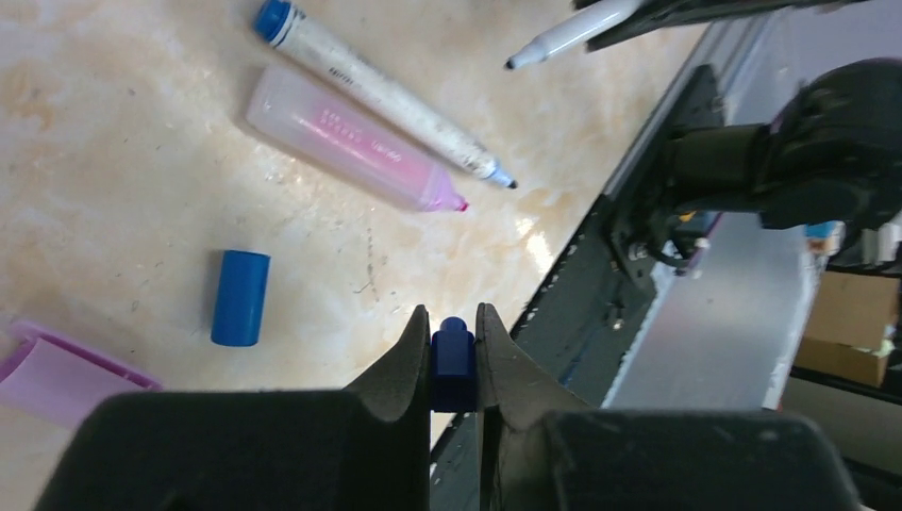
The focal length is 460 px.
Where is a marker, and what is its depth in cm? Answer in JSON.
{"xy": [289, 31], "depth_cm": 14.9}
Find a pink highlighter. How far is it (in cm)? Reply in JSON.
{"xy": [299, 112], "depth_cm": 15.5}
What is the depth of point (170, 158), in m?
0.143
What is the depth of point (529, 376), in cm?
8.9
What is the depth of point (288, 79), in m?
0.153
